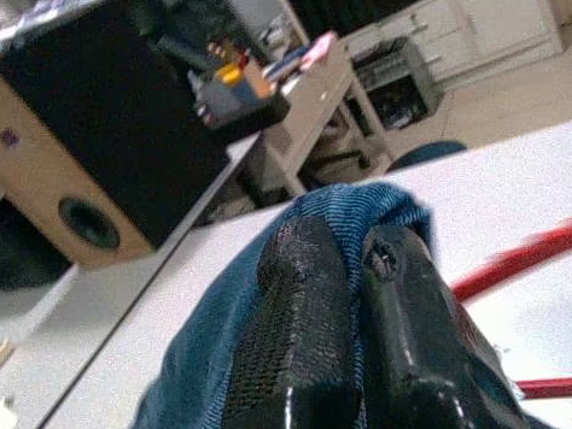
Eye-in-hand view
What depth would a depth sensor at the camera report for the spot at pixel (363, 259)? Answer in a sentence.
The depth of the spot at pixel (363, 259) is 83 mm.
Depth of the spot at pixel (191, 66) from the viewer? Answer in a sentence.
The range from the camera to the spot at pixel (191, 66) is 1080 mm.
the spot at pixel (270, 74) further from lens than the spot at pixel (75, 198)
yes
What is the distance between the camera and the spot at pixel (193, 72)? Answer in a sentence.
By my estimate, the spot at pixel (193, 72) is 1092 mm from the camera.
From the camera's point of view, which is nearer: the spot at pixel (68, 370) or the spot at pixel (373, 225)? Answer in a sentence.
Out of the spot at pixel (68, 370) and the spot at pixel (373, 225), closest to the camera is the spot at pixel (373, 225).
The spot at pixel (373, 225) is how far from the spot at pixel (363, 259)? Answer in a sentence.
The spot at pixel (373, 225) lies at a distance from the spot at pixel (363, 259) of about 10 mm.
